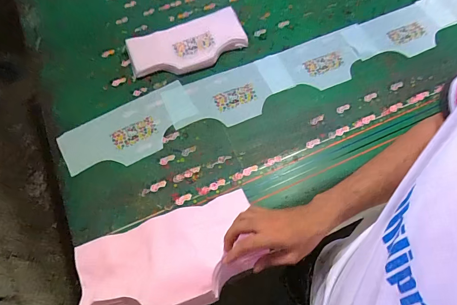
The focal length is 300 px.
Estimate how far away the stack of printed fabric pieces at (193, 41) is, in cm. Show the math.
Edge pixels: (131, 64), (243, 28)
True size ~ 29.2 cm
Size in pixels = sqrt((243 - 131)**2 + (64 - 28)**2) = 118 px
Distance = focal length * true size / size in pixels = 300 * 29.2 / 118 = 74.2 cm
